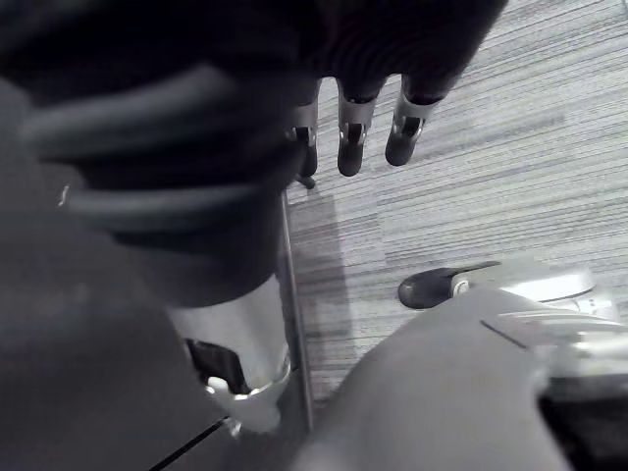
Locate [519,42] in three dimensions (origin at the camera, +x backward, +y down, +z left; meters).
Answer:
(-0.534, -0.375, -0.391)

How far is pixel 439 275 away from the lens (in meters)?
0.53

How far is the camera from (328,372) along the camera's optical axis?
612 mm

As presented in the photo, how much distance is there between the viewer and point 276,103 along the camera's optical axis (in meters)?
0.05

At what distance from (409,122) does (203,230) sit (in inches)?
4.75

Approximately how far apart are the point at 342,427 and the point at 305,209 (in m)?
0.57

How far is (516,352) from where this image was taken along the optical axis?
0.412ft

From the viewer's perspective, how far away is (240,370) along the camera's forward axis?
0.07 metres

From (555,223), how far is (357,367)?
0.54 m

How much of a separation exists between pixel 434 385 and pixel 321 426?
0.150 ft

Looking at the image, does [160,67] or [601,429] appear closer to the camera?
[160,67]

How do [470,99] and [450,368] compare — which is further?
[470,99]

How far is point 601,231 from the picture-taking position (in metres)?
0.47

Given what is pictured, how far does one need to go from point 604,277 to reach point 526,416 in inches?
21.48

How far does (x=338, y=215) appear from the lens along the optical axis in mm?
628

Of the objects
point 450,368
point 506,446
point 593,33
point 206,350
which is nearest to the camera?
point 206,350

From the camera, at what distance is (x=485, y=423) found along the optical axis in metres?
0.09

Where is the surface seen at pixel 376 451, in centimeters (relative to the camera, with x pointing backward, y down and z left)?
(-9.0, 6.2, -2.1)

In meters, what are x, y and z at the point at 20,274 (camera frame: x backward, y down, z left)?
(-0.146, 0.013, 0.142)

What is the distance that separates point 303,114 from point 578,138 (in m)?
0.60

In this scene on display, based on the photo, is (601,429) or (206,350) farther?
(601,429)

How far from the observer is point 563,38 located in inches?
20.06

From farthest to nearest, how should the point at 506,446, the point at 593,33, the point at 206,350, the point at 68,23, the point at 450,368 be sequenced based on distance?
1. the point at 593,33
2. the point at 450,368
3. the point at 506,446
4. the point at 206,350
5. the point at 68,23
